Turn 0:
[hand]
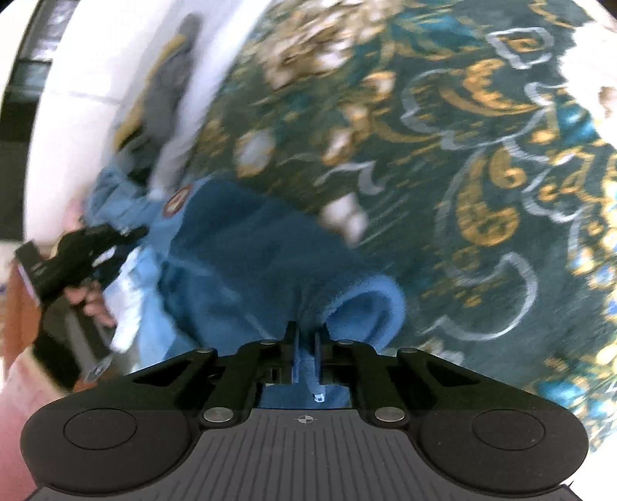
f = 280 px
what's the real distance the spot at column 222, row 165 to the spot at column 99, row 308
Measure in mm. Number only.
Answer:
267
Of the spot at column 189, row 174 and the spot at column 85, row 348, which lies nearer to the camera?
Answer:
spot at column 85, row 348
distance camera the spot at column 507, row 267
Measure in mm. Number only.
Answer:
156
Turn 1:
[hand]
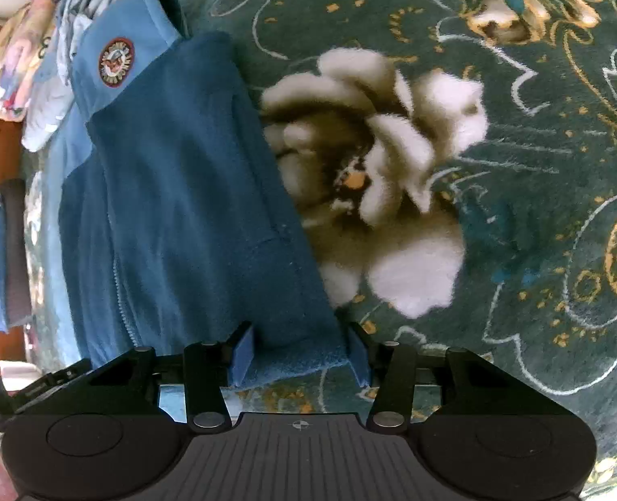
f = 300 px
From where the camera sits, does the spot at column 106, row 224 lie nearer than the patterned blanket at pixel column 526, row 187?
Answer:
No
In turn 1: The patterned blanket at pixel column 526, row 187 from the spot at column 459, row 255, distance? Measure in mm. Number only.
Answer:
50
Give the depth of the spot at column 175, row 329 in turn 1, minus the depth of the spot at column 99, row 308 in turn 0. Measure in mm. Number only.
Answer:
-87
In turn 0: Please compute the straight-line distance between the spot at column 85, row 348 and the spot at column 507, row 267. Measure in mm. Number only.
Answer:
395
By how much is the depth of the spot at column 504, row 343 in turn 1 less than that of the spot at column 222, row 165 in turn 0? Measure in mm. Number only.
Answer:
284
